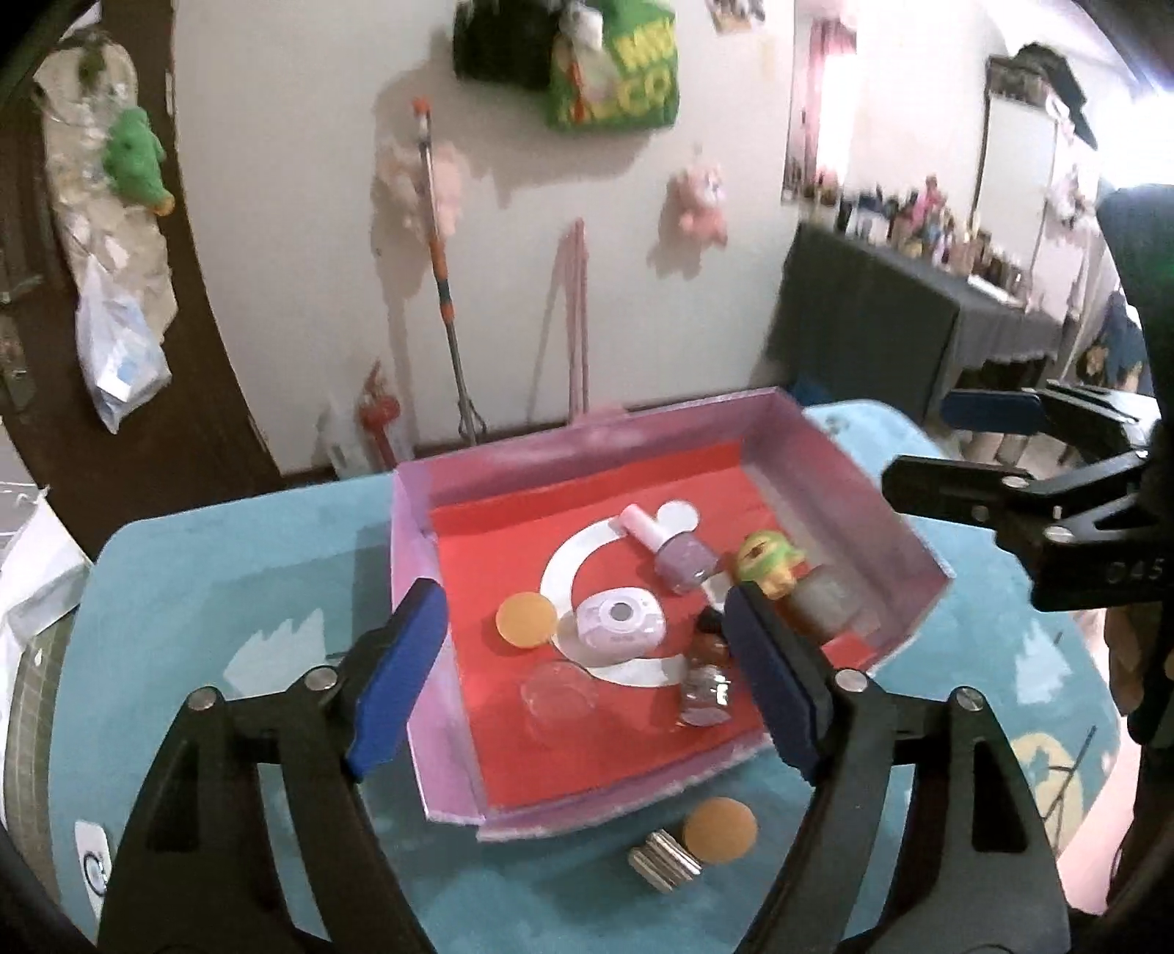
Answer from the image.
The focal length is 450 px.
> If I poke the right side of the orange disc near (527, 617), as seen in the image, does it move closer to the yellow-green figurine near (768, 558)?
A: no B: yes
A
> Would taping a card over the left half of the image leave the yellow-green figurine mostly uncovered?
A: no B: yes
B
